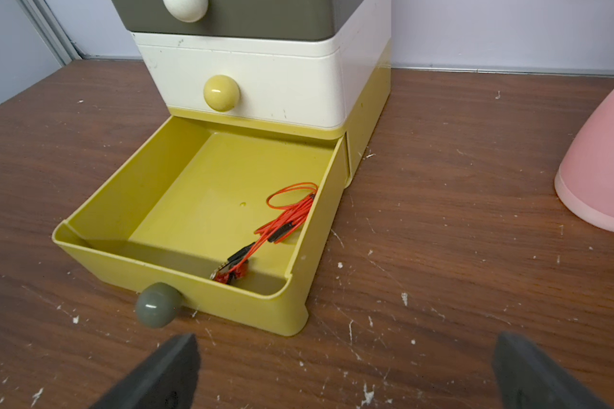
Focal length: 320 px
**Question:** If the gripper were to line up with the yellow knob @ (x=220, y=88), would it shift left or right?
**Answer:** I'm going with left.

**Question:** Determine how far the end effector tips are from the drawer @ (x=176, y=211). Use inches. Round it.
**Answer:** 11 inches, roughly.

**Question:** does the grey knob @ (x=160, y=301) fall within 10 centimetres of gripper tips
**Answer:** No.

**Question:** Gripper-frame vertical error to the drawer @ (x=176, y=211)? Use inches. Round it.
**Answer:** The up/down offset of the drawer @ (x=176, y=211) from the tool axis, in the gripper's frame, is 4 inches down.

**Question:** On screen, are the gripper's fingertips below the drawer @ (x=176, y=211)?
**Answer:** Yes.

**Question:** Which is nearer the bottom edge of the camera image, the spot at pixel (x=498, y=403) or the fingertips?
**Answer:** The spot at pixel (x=498, y=403) is closer to the bottom edge than the fingertips.

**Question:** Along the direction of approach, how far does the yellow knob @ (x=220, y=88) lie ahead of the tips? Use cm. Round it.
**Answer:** Approx. 21 centimetres.

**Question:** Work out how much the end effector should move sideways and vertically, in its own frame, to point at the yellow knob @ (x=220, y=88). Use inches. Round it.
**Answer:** Shift 4 inches to the left and 1 inch up.

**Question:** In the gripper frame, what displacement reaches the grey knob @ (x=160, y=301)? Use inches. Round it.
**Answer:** The TCP reaches the grey knob @ (x=160, y=301) after a tool-frame translation of 5 inches to the left, 4 inches down and 4 inches forward.

